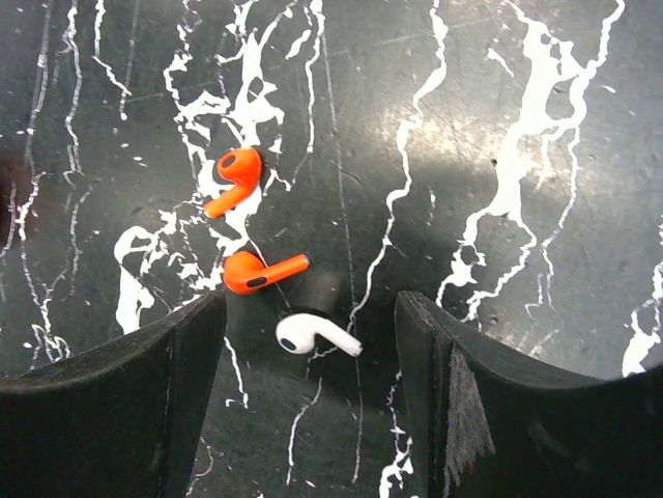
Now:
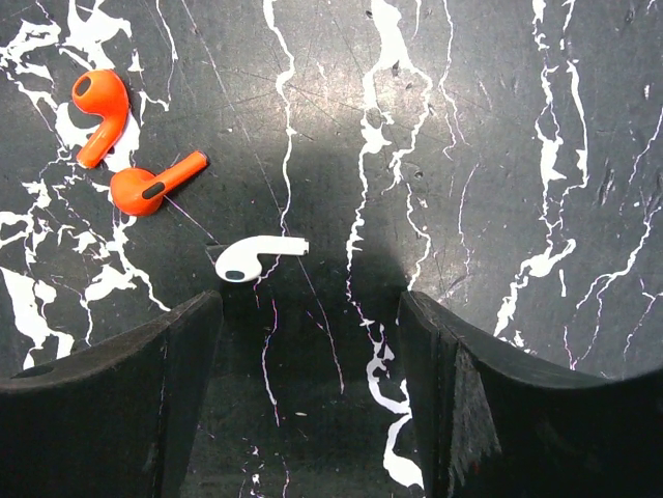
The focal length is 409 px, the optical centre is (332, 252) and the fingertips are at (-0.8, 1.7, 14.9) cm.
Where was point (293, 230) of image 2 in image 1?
[359, 326]
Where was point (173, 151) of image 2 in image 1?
[281, 225]
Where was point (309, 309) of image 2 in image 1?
[349, 398]
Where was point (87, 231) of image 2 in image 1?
[192, 264]
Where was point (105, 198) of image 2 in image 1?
[214, 243]
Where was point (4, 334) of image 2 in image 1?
[106, 318]
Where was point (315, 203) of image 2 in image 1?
[386, 311]
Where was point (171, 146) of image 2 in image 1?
[281, 220]
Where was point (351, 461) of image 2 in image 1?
out of view
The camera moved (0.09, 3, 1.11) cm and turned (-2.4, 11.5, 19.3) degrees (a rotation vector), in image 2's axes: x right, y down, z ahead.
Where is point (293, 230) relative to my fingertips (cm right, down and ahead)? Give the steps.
Same point in image 1: (359, 326)
Lens distortion: small
With the camera's turn undone = (359, 326) rotated by (2.4, -11.5, -19.3) degrees = (298, 309)
Disparity in y = 309 − 230 = 79 px
Pixels from centre = 309 − 252 = 57 px
Depth = (focal length × move down − pixels from centre × move ahead) / disparity = (409 × 3 − 57 × 1.11) / 79 = (1227 − 63.27) / 79 = 1163.73 / 79 = 14.7 cm
Right of the camera = (x − centre x) × depth / focal length = (293 − 332) × 14.7 / 409 = -1.4 cm
Down from the camera = (y − centre y) × depth / focal length = (230 − 252) × 14.7 / 409 = -0.8 cm
From the fingertips = (right, down, depth) − fingertips = (-1.4, -0.8, 14.7) − (-0.8, 1.7, 14.9) = (-0.6, -2.5, -0.2) cm
Between the fingers? no
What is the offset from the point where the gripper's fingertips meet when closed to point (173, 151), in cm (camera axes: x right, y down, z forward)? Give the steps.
Same point in image 1: (281, 225)
Lens distortion: small
With the camera's turn undone = (281, 225) rotated by (2.4, -11.5, -19.3) degrees = (186, 240)
Disparity in y = 240 − 151 = 89 px
Pixels from centre = 240 − 252 = -12 px
Depth = (focal length × move down − pixels from centre × move ahead) / disparity = (409 × 3 − (-12) × 1.11) / 89 = (1227 − (-13.32)) / 89 = 1240.32 / 89 = 13.9 cm
Right of the camera = (x − centre x) × depth / focal length = (173 − 332) × 13.9 / 409 = -5.4 cm
Down from the camera = (y − centre y) × depth / focal length = (151 − 252) × 13.9 / 409 = -3.4 cm
From the fingertips = (right, down, depth) − fingertips = (-5.4, -3.4, 13.9) − (-0.8, 1.7, 14.9) = (-4.6, -5.1, -1.0) cm
Between the fingers? no
